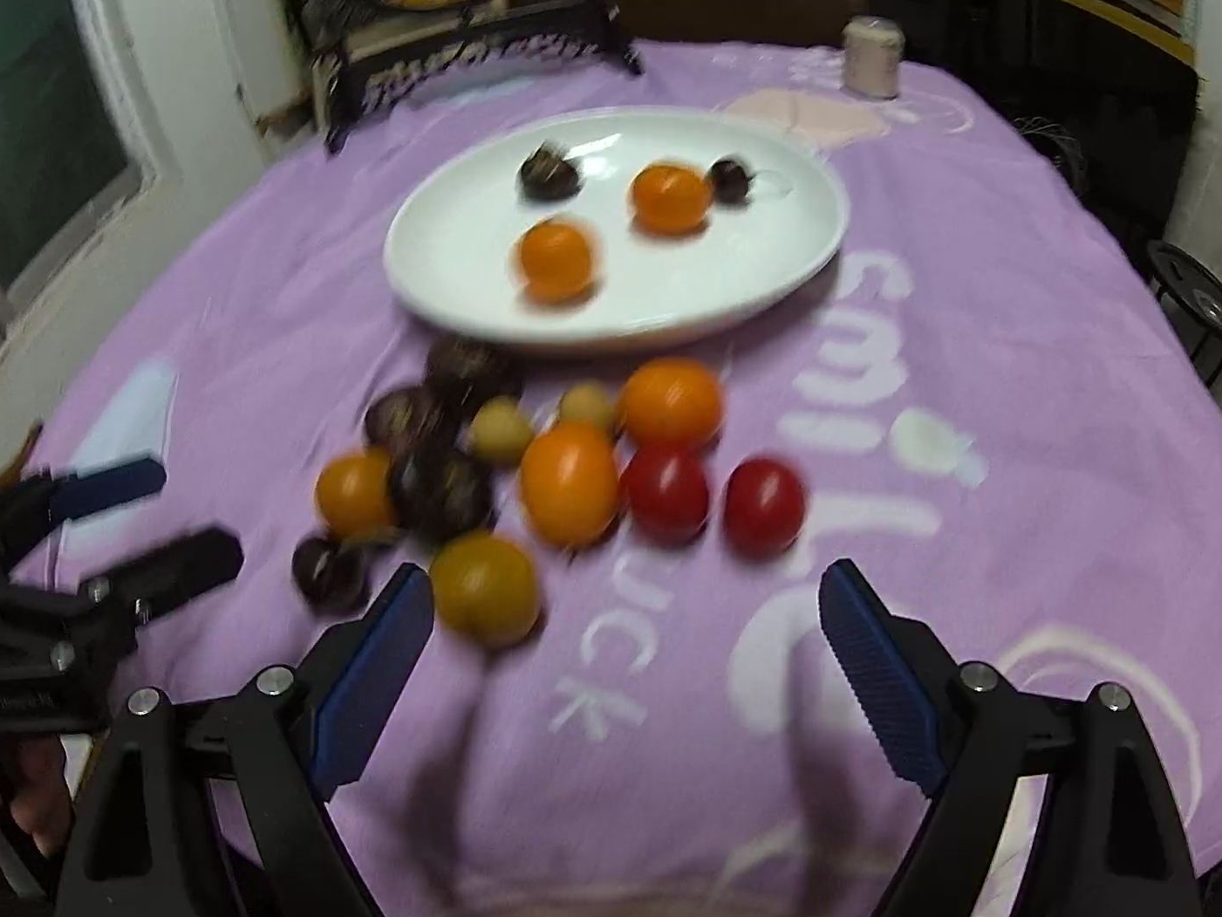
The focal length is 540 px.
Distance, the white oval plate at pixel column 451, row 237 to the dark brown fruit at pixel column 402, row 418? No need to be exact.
Approximately 149mm.
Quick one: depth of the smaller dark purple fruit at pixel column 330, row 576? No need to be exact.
Approximately 158mm.
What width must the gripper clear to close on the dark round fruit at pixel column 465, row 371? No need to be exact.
Approximately 35mm.
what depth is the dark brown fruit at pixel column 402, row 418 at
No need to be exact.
Approximately 204mm.
